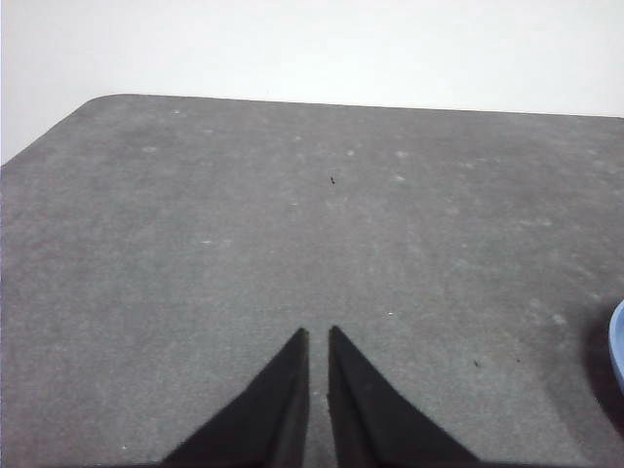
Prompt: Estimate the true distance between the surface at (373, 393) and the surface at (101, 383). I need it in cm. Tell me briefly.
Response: My estimate is 21 cm.

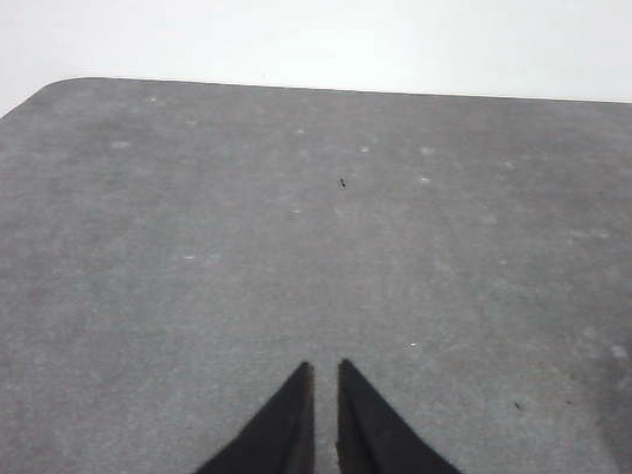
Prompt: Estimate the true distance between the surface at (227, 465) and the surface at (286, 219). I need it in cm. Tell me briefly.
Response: My estimate is 34 cm.

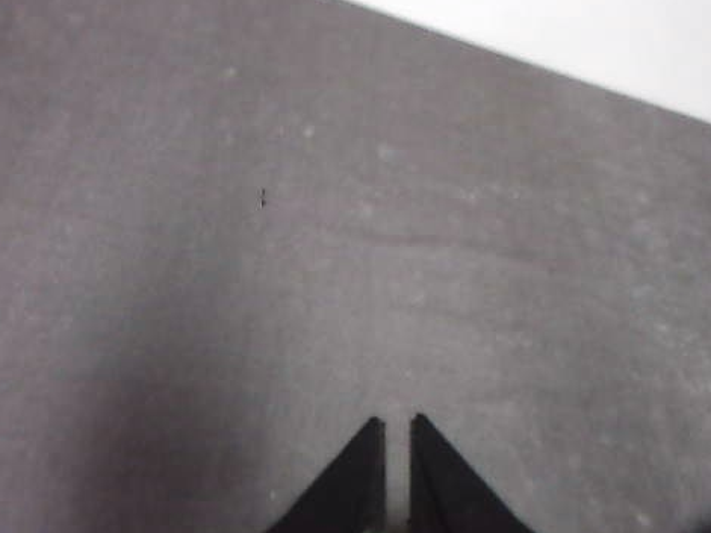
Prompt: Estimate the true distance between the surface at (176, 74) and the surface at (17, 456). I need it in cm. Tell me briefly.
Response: My estimate is 31 cm.

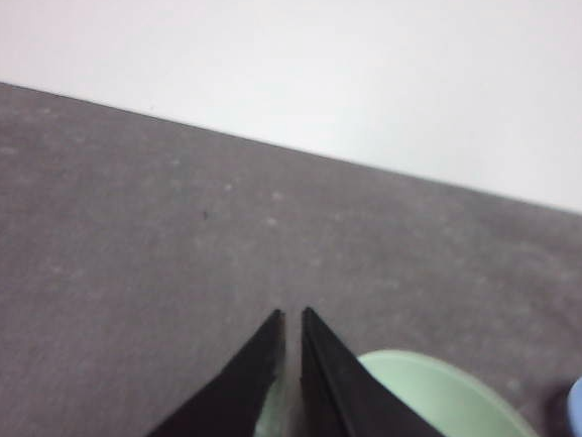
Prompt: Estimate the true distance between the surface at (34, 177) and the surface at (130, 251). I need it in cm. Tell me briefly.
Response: My estimate is 15 cm.

